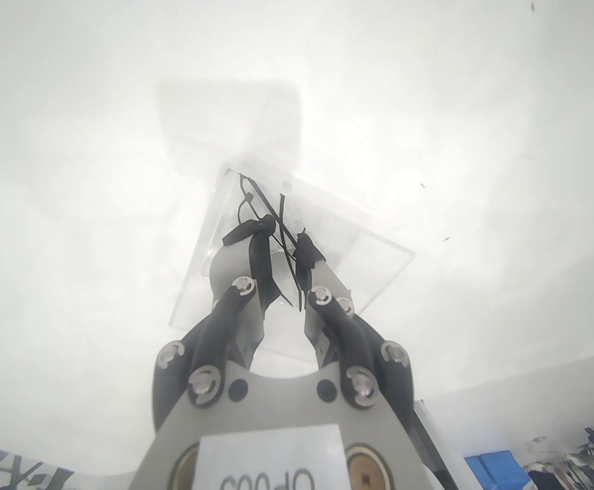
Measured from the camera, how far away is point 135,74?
9.3 centimetres

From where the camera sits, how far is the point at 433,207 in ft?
0.434

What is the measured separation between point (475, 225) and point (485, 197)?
0.065 feet

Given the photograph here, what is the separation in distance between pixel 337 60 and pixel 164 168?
101 millimetres

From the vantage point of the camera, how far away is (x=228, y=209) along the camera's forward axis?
12.5 centimetres

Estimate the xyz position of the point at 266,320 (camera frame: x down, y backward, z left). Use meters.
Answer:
(0.065, -0.174, 0.016)

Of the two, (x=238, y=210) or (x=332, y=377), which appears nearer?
(x=332, y=377)

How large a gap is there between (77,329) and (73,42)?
0.191m

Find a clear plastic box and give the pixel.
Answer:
(366, 260)

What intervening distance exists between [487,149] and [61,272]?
27.8 cm

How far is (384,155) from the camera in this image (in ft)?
0.379

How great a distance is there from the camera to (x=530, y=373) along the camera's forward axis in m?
0.260

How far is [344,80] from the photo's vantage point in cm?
9.8

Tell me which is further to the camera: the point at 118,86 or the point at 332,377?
the point at 118,86

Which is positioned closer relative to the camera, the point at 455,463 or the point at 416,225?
the point at 416,225

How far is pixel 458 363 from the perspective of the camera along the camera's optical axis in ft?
0.719

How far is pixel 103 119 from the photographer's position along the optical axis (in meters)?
0.101

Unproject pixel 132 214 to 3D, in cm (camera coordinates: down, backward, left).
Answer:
(-1.8, -12.4, 9.2)
